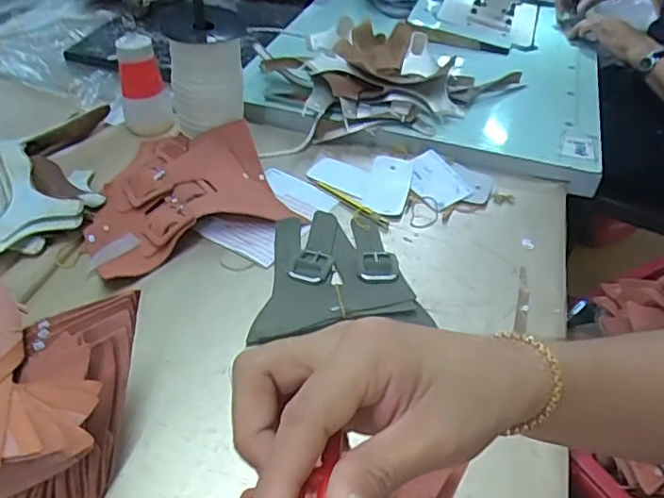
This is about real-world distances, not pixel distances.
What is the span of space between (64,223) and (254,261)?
0.679 ft

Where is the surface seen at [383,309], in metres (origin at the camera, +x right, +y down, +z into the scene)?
(0.051, 0.060, 0.571)

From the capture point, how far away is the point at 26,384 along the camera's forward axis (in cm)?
41.0

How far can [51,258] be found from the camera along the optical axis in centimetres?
61.5

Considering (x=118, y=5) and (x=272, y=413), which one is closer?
(x=272, y=413)

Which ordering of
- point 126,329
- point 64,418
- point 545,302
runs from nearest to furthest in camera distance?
point 64,418 → point 126,329 → point 545,302

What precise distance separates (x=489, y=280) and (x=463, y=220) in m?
0.099

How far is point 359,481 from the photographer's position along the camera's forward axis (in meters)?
0.191

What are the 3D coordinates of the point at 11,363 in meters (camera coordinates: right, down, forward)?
(-0.229, 0.082, 0.415)

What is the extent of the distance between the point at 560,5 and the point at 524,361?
38.98 inches

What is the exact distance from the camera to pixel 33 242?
0.614m

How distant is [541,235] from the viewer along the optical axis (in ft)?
2.220

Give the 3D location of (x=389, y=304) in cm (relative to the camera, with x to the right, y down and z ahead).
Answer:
(5.7, 5.5, 57.7)

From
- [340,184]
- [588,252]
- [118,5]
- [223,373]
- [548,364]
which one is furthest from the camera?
[588,252]

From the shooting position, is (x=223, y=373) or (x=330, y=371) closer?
(x=330, y=371)

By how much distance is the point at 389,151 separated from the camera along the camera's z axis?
774 mm

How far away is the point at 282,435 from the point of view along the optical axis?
194 millimetres

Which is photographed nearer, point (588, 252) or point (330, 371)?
point (330, 371)

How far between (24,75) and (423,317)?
2.447 ft

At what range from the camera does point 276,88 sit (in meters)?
0.843

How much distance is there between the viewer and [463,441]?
0.689ft

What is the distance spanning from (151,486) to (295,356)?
0.294 meters

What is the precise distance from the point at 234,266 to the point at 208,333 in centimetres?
9.1
